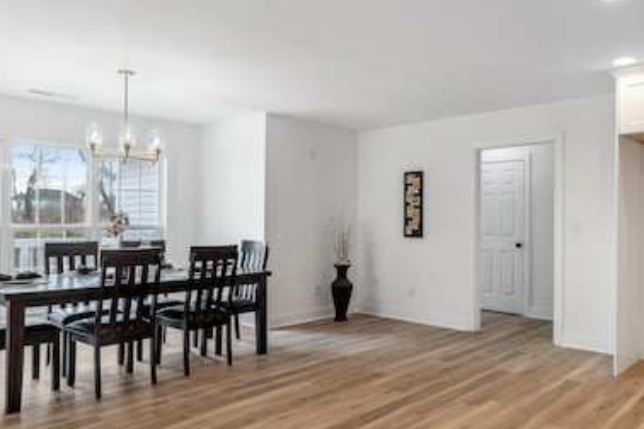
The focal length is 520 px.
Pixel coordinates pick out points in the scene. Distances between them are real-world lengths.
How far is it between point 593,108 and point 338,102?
2526 mm

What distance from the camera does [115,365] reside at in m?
4.77

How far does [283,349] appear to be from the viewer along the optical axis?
5.03 metres

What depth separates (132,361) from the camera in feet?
14.6

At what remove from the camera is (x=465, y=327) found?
5692mm

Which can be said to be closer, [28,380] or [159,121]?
[28,380]

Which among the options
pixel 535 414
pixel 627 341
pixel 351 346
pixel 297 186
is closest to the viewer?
pixel 535 414

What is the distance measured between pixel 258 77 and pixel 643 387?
12.9ft

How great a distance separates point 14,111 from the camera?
5755 millimetres

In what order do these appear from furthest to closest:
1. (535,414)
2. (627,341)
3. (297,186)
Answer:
1. (297,186)
2. (627,341)
3. (535,414)

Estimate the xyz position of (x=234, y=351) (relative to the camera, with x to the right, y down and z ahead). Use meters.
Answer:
(-0.79, 1.30, 5.07)

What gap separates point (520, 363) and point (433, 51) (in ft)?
8.88

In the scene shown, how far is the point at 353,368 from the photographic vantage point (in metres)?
4.31

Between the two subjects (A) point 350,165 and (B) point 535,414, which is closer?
(B) point 535,414

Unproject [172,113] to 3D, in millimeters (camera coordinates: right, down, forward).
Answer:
(-1641, -1145, 6285)

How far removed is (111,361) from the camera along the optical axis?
489 centimetres

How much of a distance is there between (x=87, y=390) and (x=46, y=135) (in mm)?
3061

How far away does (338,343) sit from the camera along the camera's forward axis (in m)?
5.23

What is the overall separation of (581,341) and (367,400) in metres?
2.47

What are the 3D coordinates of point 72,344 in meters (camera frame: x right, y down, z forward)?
(-1.80, 0.97, 4.16)

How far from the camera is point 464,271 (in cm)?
577

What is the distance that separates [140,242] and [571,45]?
397 cm

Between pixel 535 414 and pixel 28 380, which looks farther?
pixel 28 380
